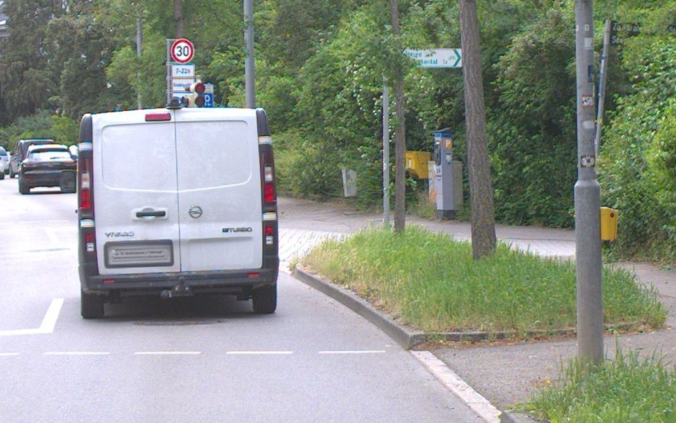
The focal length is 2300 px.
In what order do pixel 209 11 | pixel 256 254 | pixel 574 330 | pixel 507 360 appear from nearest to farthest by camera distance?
pixel 507 360
pixel 574 330
pixel 256 254
pixel 209 11

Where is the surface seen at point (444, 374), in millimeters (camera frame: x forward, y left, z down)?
(15791, -728, 1112)

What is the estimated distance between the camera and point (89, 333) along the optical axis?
19.6m

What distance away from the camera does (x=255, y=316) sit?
21.3 m

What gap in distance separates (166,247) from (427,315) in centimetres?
306

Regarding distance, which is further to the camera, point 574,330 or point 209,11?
point 209,11

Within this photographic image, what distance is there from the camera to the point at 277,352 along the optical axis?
17.3 metres

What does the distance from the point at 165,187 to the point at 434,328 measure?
369cm

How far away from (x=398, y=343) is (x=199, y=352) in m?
1.59

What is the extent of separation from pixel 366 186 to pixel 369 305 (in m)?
30.2

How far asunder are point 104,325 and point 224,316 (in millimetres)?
1281

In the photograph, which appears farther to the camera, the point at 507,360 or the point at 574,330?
the point at 574,330

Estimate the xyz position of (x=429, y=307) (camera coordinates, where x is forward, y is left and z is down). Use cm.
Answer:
(1843, -73, 76)

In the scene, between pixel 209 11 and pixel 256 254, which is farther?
pixel 209 11

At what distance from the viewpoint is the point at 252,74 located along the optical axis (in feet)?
243

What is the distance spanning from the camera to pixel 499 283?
18.3m

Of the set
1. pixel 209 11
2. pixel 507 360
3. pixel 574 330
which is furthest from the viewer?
pixel 209 11

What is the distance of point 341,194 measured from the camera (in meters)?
57.4

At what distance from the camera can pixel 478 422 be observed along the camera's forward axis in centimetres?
1297

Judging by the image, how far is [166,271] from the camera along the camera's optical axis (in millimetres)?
20367

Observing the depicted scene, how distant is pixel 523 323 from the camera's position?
17.5 meters

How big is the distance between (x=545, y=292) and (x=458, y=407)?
14.8ft

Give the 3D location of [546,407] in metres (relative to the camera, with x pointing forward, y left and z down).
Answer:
(13.47, -1.22, 1.14)
